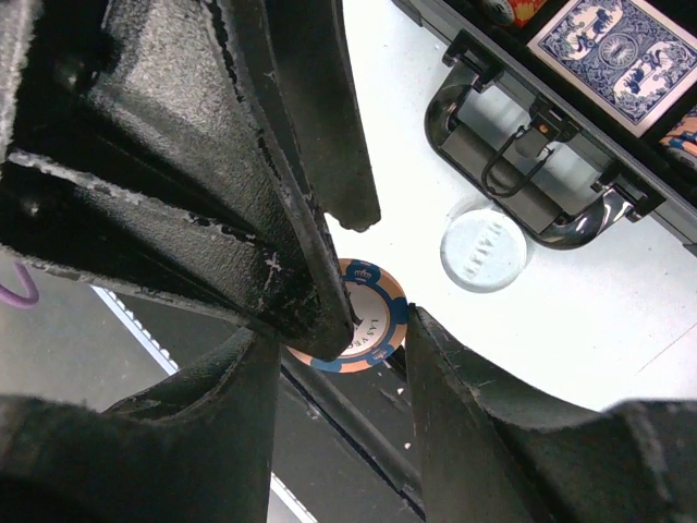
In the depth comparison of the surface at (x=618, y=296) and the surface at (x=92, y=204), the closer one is the surface at (x=92, y=204).
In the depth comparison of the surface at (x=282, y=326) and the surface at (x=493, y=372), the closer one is the surface at (x=493, y=372).
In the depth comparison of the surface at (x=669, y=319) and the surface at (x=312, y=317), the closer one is the surface at (x=312, y=317).
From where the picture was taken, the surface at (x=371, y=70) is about 343 millimetres away.
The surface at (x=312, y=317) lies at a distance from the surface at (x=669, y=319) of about 289 millimetres.
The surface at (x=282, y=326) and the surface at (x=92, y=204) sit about 51 millimetres from each other.
